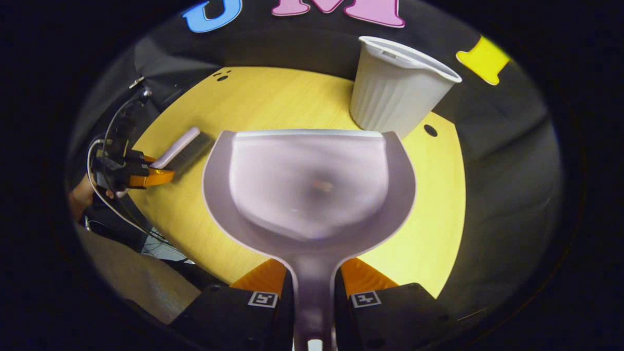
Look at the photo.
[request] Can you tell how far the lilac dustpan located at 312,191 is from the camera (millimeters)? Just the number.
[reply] 161
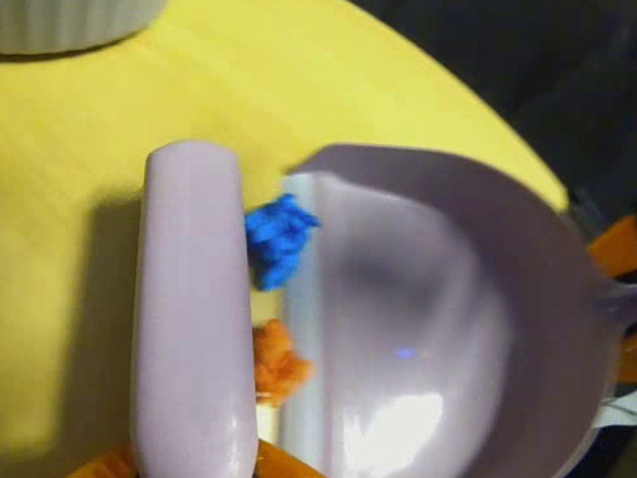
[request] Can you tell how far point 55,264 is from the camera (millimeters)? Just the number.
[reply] 132
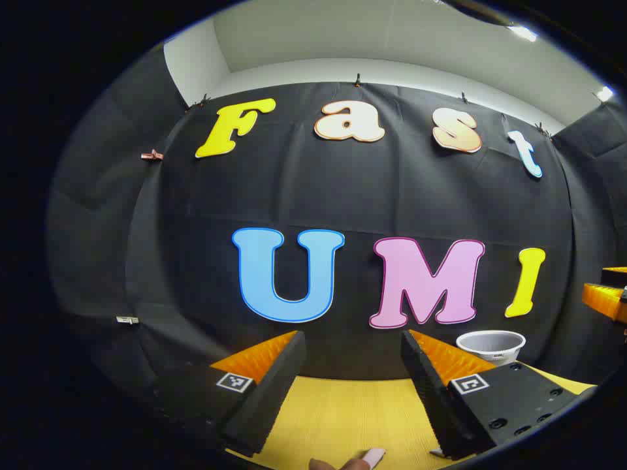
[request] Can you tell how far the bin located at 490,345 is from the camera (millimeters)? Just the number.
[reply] 327
